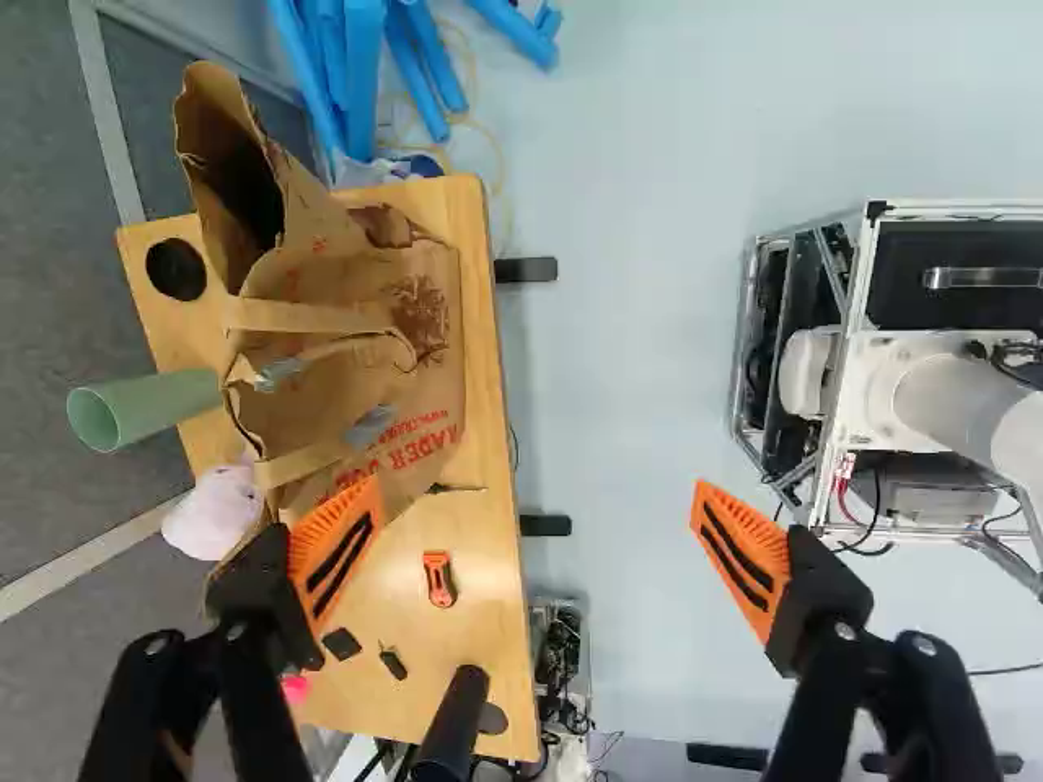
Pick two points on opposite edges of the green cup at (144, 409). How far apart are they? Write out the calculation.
True size: about 7.6 cm
Endpoints: (139, 379), (149, 433)
Size in pixels = sqrt((149 - 139)^2 + (433 - 379)^2) = 55 px
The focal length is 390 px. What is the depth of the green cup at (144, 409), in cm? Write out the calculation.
Distance = focal length * true size / size in pixels = 390 * 7.6 / 55 = 53.9 cm
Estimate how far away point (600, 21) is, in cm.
94.9
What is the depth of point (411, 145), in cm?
110.3
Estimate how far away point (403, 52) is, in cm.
96.1
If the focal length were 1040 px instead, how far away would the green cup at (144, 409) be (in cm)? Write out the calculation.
Distance = focal length * true size / size in pixels = 1040 * 7.6 / 55 = 143.7 cm
